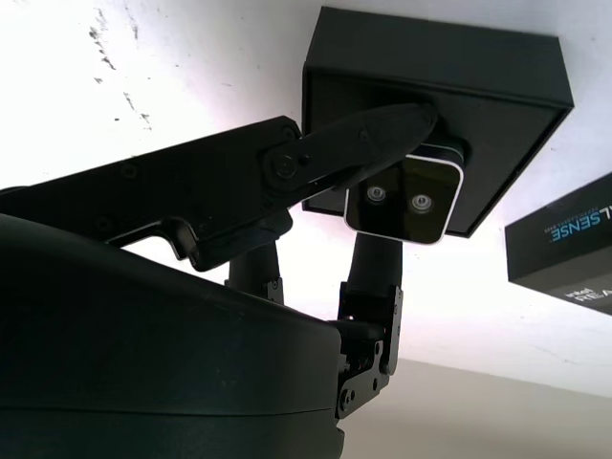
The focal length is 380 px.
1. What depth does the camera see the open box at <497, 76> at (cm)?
Estimated at 12.2 cm.
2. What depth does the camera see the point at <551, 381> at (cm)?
Estimated at 65.3 cm.
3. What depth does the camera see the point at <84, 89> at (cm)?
Estimated at 20.3 cm.
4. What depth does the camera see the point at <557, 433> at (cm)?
Estimated at 90.5 cm.
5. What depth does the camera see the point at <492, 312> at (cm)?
Estimated at 39.9 cm.
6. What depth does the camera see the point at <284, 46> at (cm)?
Estimated at 15.7 cm.
